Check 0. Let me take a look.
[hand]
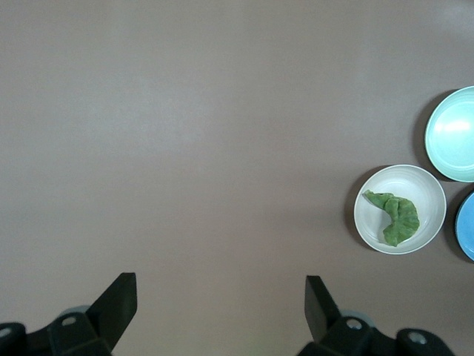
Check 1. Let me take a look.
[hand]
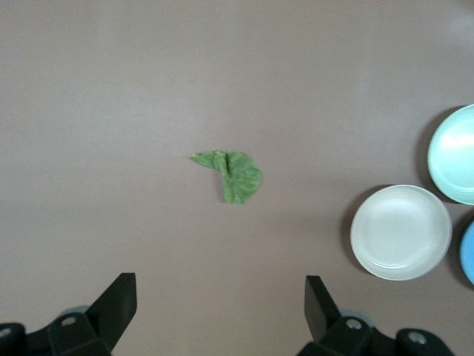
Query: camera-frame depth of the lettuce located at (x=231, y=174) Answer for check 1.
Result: 0.584 m.
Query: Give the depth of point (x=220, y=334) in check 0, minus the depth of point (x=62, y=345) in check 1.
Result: 0.591 m.
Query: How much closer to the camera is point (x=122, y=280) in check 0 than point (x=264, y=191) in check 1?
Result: 0.456 m.
